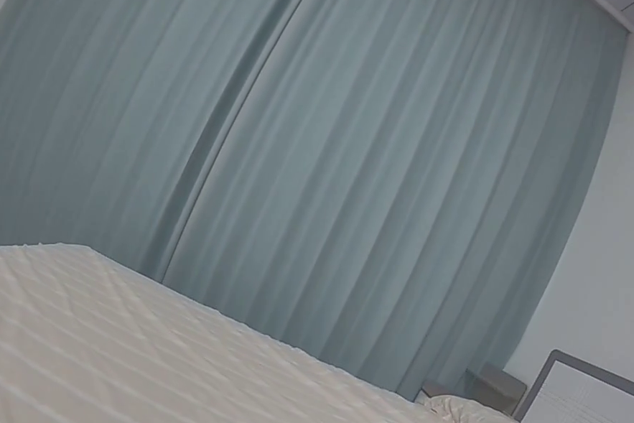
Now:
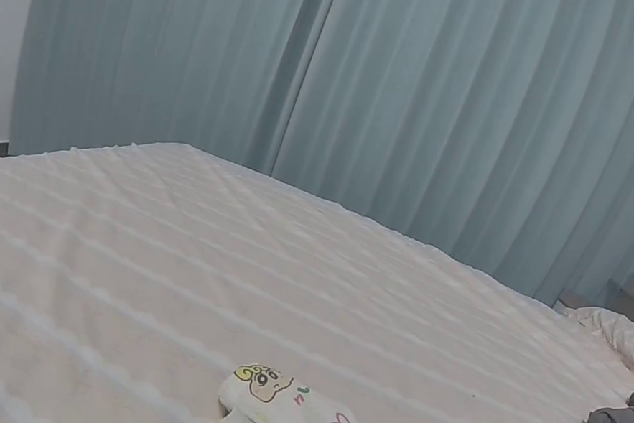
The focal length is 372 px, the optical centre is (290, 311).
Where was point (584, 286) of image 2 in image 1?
[444, 377]
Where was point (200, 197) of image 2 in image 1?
[95, 305]
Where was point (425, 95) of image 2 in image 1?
[300, 217]
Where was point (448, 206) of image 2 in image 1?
[320, 309]
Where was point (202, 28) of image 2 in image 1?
[114, 139]
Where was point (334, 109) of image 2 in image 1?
[222, 225]
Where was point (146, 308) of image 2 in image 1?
[48, 403]
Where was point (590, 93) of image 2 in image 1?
[442, 214]
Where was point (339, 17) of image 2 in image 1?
[233, 145]
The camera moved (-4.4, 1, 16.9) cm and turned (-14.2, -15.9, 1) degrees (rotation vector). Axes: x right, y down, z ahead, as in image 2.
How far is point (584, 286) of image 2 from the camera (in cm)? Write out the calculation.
Match in image 1: (444, 377)
Lens distortion: too large to triangulate
Depth by eye ≈ 139.8 cm
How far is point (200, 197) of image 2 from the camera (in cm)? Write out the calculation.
Match in image 1: (95, 305)
Lens distortion: too large to triangulate
Depth by eye ≈ 74.5 cm
